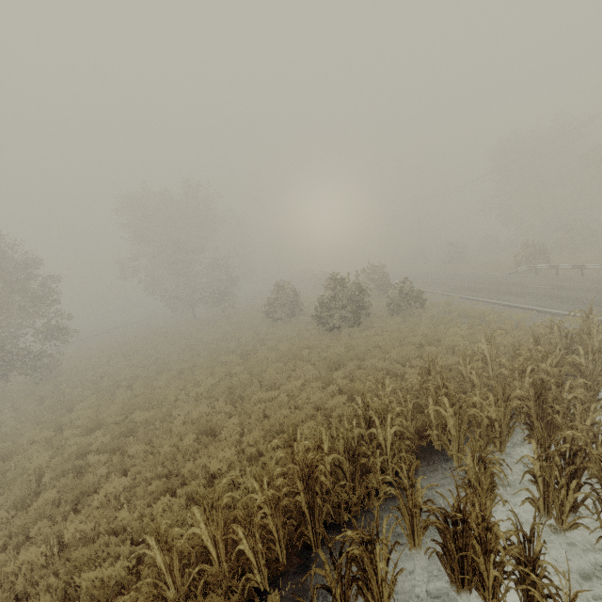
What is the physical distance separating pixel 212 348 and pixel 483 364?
1706cm

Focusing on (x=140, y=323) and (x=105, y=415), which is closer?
(x=105, y=415)

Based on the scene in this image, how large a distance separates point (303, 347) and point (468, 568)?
43.7ft

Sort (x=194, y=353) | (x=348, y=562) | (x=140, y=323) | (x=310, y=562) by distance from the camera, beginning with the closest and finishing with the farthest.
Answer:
(x=348, y=562)
(x=310, y=562)
(x=194, y=353)
(x=140, y=323)

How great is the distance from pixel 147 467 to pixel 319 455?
19.3 ft

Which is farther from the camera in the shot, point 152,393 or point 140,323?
point 140,323

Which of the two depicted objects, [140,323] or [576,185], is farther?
[140,323]

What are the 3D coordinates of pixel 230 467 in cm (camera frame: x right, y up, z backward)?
(-172, -411, -740)

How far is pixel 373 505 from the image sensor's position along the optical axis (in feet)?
19.0

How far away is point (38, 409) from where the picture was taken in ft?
52.1

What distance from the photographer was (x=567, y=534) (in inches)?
199

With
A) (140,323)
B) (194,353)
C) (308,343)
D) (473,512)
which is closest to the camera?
(473,512)

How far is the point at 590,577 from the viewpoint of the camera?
4445mm

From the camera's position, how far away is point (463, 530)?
13.6ft

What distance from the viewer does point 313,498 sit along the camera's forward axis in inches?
211

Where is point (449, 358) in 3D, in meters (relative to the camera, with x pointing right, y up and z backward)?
(5.73, -2.24, -11.63)

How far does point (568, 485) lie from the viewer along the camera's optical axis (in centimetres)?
509

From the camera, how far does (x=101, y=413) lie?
13461mm

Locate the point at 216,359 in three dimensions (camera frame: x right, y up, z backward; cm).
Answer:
(-490, -342, -1753)

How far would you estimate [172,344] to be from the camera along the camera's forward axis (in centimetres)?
2670

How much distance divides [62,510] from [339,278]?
15.3m
